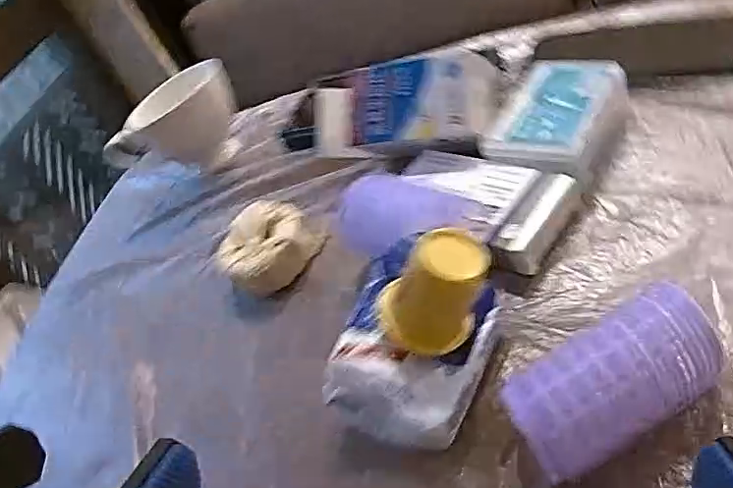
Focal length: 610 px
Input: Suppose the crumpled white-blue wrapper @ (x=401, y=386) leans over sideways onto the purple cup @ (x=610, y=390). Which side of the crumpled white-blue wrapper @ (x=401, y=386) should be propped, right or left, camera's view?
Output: right
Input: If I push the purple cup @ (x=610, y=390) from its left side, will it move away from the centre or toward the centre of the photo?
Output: away from the centre
